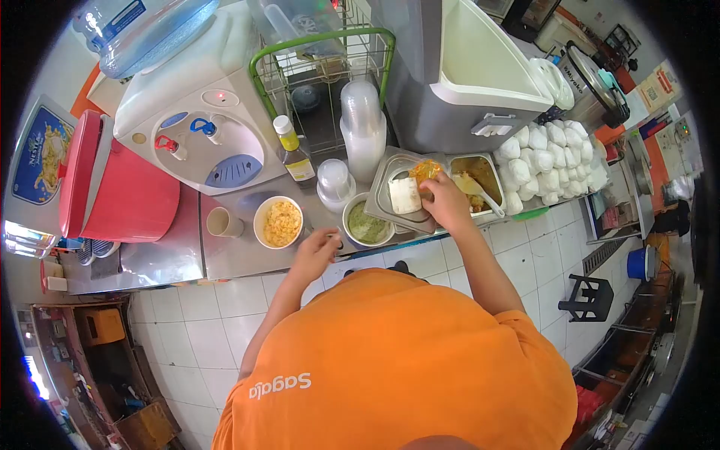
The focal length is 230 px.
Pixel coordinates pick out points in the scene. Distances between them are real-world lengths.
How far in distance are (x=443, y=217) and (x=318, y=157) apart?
15.27 inches

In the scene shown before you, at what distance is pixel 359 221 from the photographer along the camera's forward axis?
1.843 ft

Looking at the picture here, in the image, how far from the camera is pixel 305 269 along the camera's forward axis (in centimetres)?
39.8

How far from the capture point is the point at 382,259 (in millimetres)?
1440

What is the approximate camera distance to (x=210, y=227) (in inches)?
20.56

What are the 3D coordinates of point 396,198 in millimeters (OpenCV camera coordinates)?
(87, -72, 503)

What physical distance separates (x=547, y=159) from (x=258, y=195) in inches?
35.03

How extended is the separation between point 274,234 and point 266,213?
2.37 inches

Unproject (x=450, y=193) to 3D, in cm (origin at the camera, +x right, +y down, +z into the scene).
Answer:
(17.6, -7.0, 40.8)

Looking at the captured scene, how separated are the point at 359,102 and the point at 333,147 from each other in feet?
0.882

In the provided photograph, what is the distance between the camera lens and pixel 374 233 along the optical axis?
22.69 inches

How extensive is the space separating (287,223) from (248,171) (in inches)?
6.76

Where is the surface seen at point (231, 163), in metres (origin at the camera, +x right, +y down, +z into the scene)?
(-0.333, -0.176, 0.527)

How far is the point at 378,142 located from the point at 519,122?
0.331 metres

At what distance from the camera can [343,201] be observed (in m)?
0.552

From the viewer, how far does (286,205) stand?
572 mm

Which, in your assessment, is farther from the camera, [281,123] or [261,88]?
[281,123]

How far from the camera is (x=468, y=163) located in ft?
2.010

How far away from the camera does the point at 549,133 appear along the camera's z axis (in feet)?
1.850
